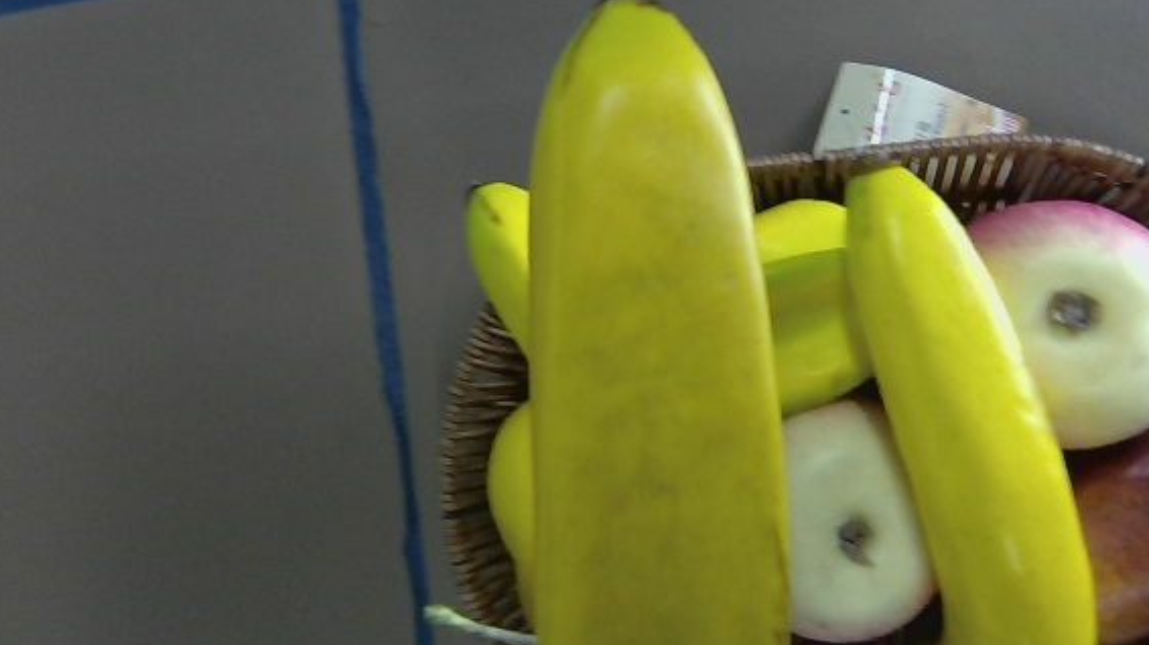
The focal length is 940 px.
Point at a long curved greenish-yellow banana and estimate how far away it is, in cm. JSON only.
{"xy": [658, 428], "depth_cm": 11.9}
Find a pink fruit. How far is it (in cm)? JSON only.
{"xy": [1101, 297], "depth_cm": 28.1}
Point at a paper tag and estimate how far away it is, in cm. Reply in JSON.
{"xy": [880, 104], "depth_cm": 36.5}
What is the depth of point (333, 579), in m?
0.40
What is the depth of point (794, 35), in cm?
37.8
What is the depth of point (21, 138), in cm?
42.3
